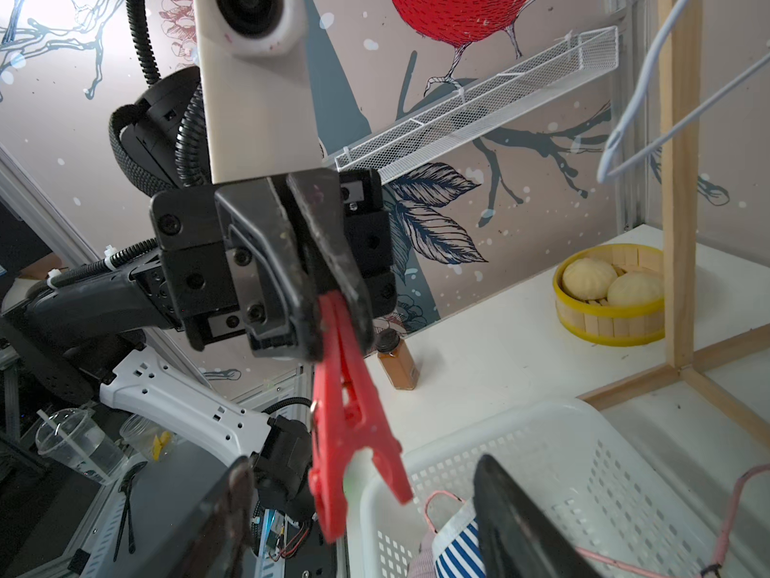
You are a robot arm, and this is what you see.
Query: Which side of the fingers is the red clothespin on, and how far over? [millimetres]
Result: left 3
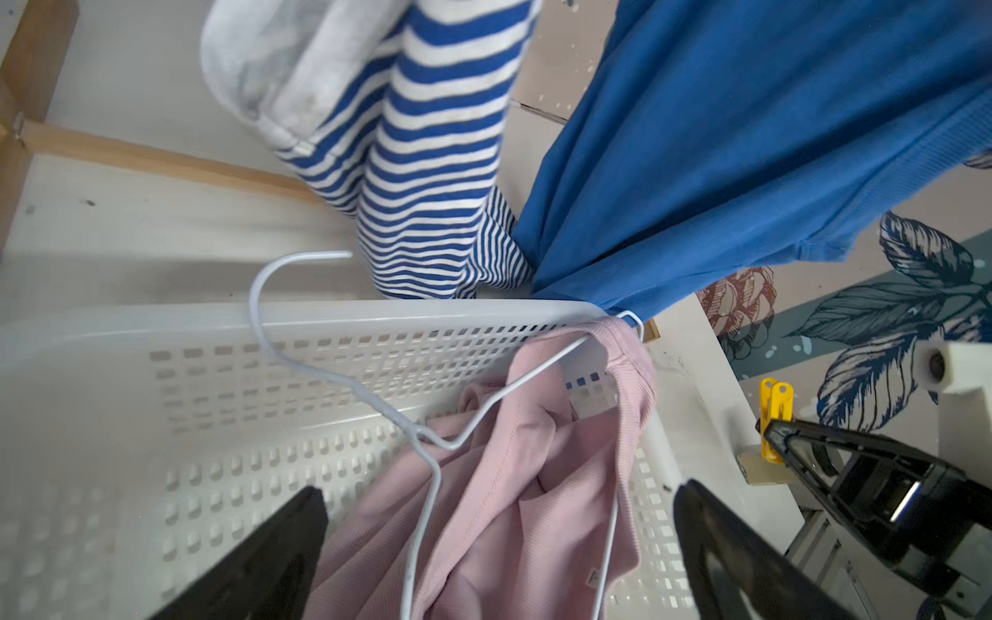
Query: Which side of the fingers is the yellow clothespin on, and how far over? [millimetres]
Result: right 216
